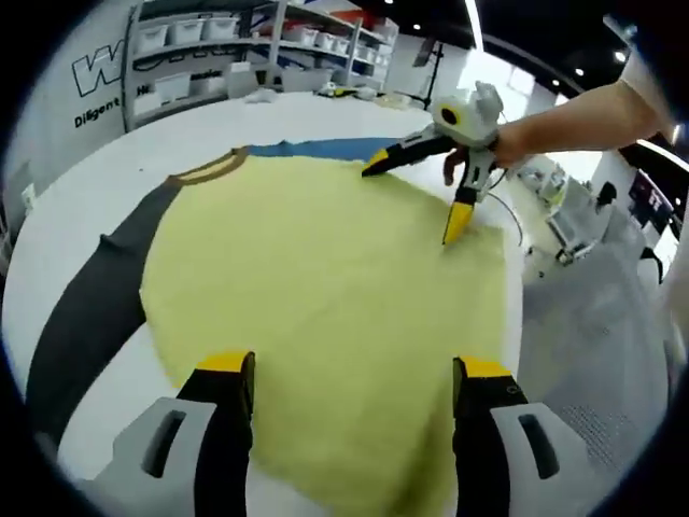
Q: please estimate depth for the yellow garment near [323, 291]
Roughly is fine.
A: It's about 0.17 m away.
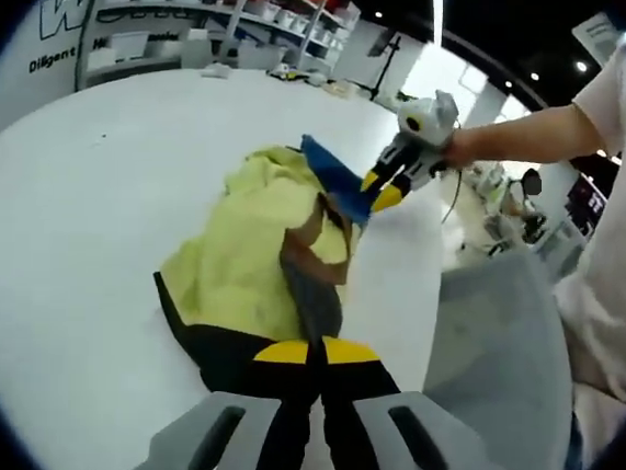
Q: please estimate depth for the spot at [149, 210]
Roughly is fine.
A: It's about 0.21 m away.
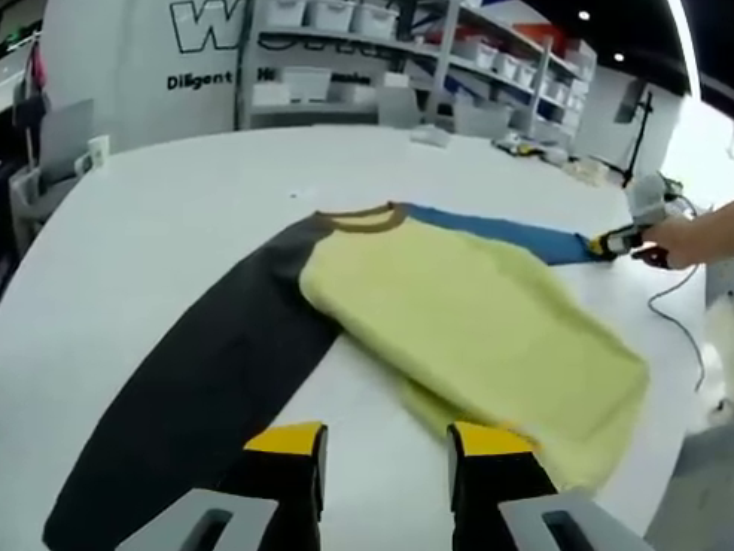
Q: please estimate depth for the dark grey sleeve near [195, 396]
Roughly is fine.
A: It's about 0.19 m away.
